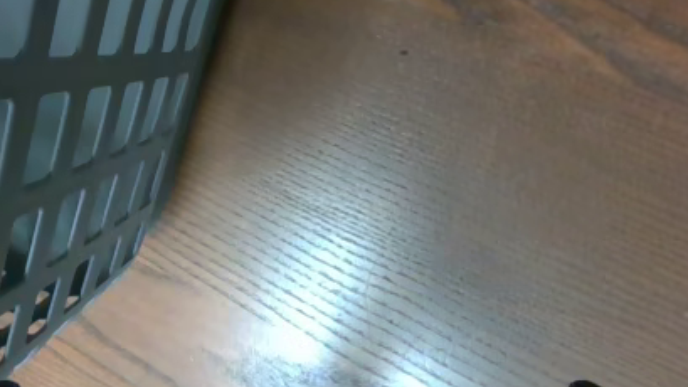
How far does the camera sit from pixel 155,42?
=> Judging by eye, pixel 155,42 is 7.4 inches from the camera.
I'd like the distance from the camera to pixel 665,111.
=> The estimated depth of pixel 665,111 from the camera is 9.7 inches.
Which object, pixel 103,36 or pixel 135,249, has more distance to the camera?
=> Of pixel 103,36 and pixel 135,249, the one sitting further away is pixel 135,249.
Give the 3D distance separating pixel 135,249 and pixel 91,68.
=> The 3D distance between pixel 135,249 and pixel 91,68 comes to 5.4 inches.
From where this photo was taken, how far away is pixel 574,172?
=> The photo places pixel 574,172 at a depth of 10.2 inches.
Is pixel 480,271 more distant from the camera than 20 inches?
=> No
